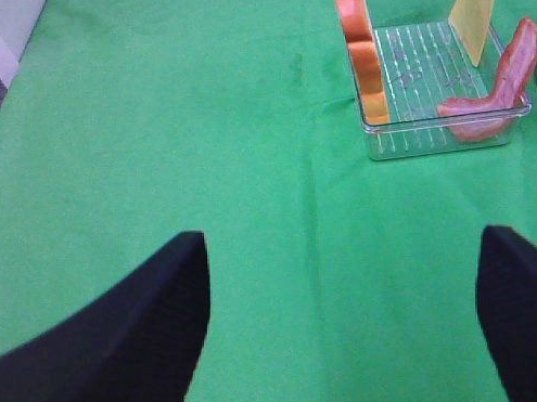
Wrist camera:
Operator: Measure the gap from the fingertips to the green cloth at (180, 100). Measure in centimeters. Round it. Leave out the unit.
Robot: 41
